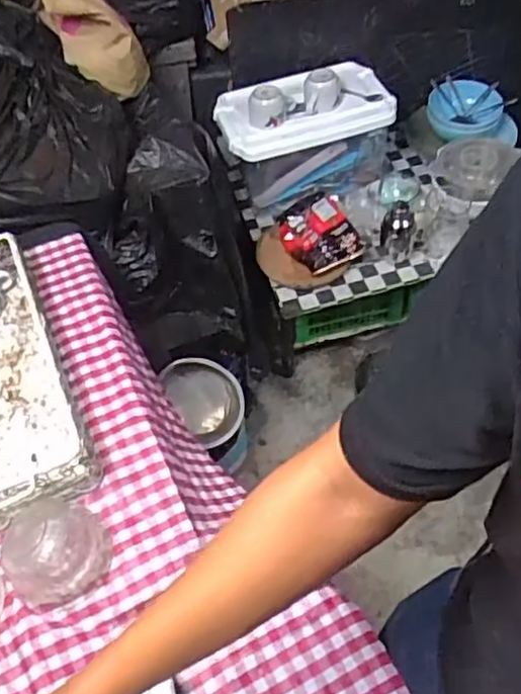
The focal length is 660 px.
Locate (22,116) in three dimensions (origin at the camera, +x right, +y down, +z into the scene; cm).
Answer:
(-40.0, -38.7, 109.3)

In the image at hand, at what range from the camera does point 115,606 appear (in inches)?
29.02

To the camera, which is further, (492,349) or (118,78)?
(118,78)

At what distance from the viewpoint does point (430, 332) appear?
1.120 ft

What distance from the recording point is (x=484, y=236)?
30.6cm

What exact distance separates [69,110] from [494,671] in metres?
1.056

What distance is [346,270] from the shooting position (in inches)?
57.50

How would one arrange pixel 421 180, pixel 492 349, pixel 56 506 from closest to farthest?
pixel 492 349, pixel 56 506, pixel 421 180

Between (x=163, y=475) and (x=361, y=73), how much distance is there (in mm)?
1195

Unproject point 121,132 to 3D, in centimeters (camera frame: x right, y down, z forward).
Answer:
(-26.0, -40.3, 122.2)

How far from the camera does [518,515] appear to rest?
37.0 centimetres

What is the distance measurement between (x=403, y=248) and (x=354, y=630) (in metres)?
0.927

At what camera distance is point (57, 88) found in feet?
3.777

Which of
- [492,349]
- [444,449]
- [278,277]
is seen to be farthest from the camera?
[278,277]

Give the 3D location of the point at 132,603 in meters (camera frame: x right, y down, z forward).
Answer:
(-0.141, 0.280, 0.739)

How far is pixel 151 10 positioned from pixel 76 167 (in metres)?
0.638

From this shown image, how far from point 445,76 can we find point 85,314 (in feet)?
4.115

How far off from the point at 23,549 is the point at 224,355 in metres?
0.938

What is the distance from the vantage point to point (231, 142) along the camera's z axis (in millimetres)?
1474

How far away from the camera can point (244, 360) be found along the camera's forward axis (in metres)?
1.635

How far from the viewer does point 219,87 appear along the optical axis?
166.2cm

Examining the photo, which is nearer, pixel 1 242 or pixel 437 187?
pixel 1 242
